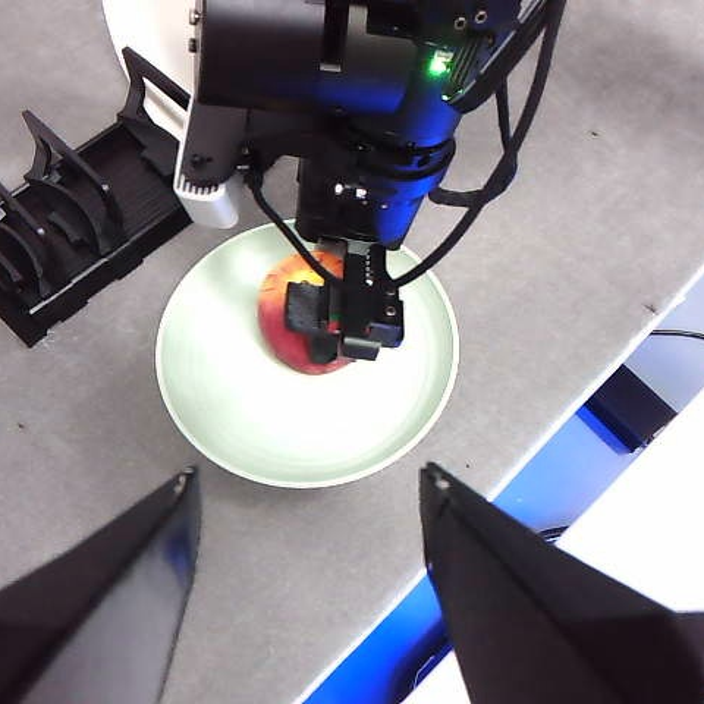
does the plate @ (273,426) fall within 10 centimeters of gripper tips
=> nope
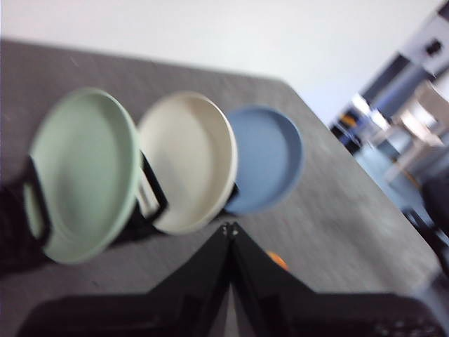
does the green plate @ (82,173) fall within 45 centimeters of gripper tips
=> yep
